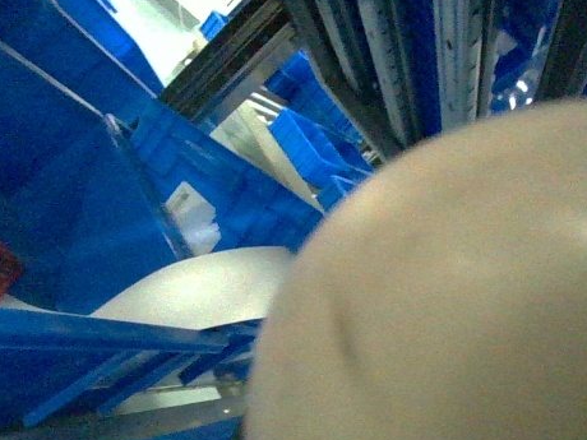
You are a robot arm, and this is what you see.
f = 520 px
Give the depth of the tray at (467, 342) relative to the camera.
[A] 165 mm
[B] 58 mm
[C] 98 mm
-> B
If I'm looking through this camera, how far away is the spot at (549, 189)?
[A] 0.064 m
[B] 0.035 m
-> A
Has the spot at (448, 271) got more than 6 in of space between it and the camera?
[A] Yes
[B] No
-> B
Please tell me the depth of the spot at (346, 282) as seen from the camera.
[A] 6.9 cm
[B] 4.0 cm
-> A
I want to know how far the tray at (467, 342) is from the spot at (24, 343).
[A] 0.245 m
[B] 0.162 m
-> A
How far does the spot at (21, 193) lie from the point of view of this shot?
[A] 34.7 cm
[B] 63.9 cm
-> B
